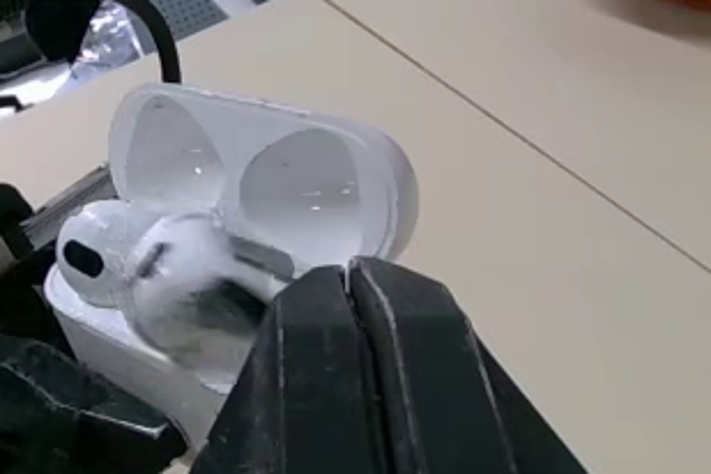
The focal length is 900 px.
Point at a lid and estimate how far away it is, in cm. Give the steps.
Location: (316, 187)
Opposite edges: (248, 238), (280, 104)
Span in pixels = sqrt((280 - 248)^2 + (238 - 104)^2) = 138 px
Physical span ≈ 2.0 cm
Distance from the camera = focal length * physical span / span in pixels = 900 * 2.0 / 138 = 13.0 cm
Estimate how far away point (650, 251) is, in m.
0.381
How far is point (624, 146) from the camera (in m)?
0.446
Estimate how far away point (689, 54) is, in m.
0.490
